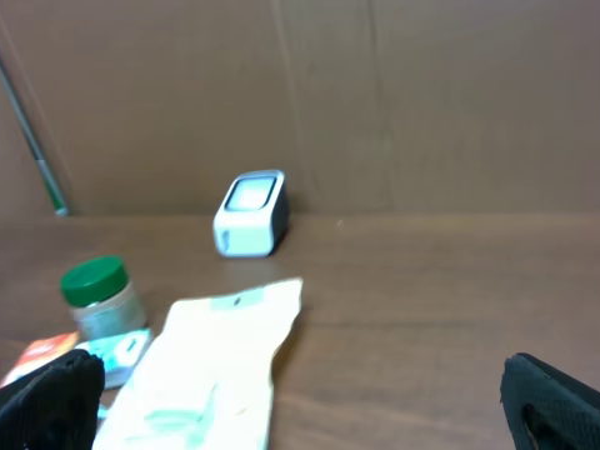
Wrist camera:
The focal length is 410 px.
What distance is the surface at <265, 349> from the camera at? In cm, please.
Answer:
approx. 36 cm
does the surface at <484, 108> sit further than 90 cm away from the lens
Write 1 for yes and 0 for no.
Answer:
0
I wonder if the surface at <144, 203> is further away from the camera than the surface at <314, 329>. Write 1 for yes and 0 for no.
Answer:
1
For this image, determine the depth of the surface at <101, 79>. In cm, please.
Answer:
approx. 79 cm
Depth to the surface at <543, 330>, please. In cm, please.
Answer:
approx. 35 cm
